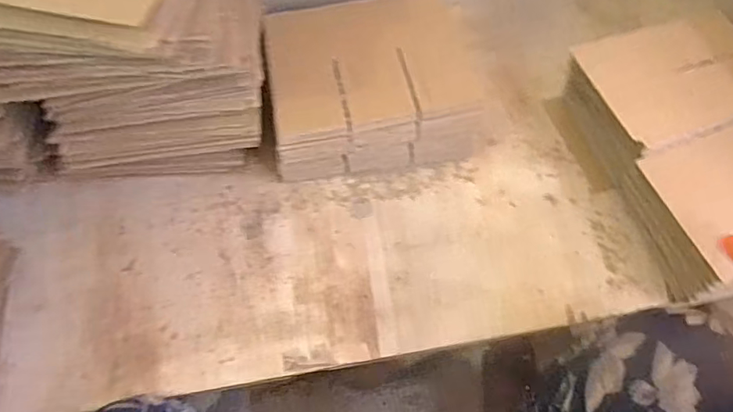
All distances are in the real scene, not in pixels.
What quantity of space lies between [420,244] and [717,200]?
30.9 cm

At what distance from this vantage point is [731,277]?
44.3 centimetres

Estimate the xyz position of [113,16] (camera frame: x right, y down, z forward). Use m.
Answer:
(-0.187, -0.141, 0.421)

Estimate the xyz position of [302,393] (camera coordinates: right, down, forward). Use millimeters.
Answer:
(-98, 297, 822)

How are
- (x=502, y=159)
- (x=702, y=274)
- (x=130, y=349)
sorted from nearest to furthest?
(x=702, y=274) < (x=130, y=349) < (x=502, y=159)

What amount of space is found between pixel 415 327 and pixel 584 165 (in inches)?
11.19

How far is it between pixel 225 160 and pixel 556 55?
447mm

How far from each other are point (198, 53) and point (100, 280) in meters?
0.27

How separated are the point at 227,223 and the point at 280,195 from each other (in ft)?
0.22

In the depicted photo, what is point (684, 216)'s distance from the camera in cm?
48.9

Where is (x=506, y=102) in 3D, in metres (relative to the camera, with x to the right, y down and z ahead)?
(0.183, -0.132, 0.668)

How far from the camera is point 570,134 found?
24.70 inches

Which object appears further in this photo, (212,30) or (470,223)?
(470,223)

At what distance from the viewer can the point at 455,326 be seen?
1.696ft

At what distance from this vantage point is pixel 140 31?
423 mm

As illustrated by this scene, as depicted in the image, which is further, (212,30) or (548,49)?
(548,49)

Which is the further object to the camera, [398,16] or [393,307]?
[398,16]

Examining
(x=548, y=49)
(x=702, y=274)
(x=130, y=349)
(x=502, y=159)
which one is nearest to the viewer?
(x=702, y=274)

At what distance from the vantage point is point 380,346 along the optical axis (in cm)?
51.5

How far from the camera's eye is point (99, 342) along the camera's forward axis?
0.55 metres

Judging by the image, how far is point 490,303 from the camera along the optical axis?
525 mm

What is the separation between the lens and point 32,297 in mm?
582

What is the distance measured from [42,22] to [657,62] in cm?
59.0
